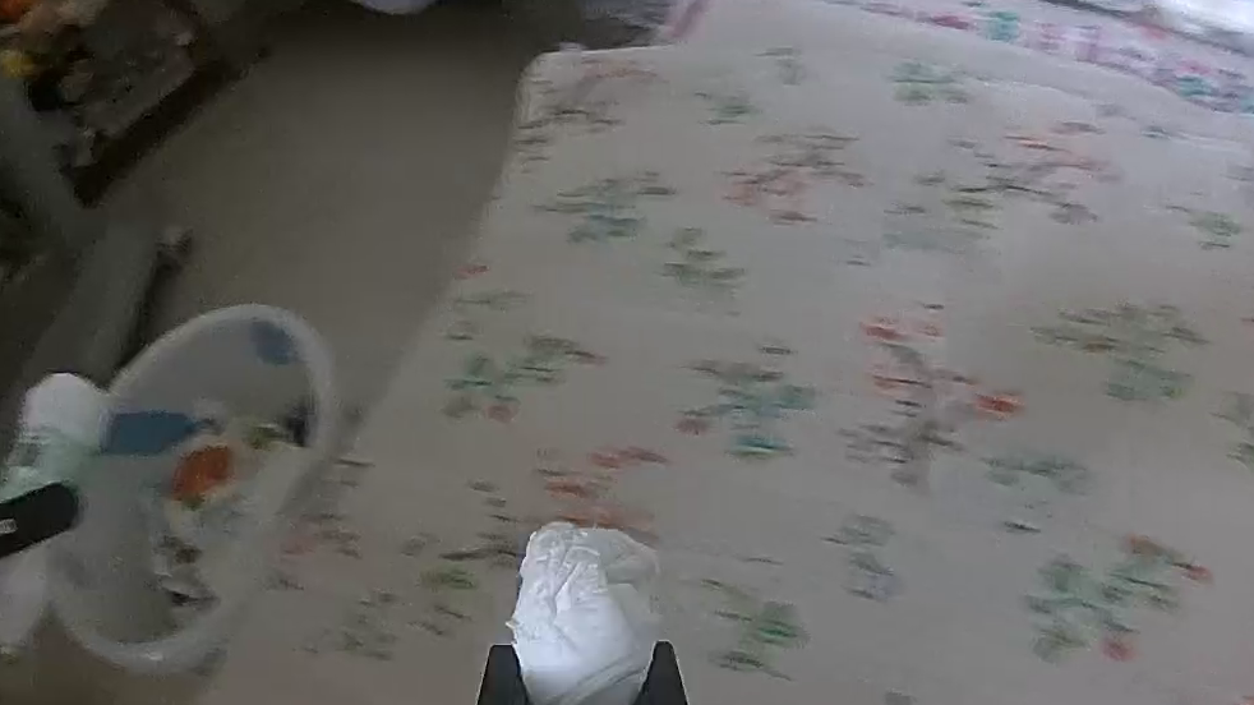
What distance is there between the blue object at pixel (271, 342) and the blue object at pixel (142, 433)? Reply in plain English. Around 4.0 in.
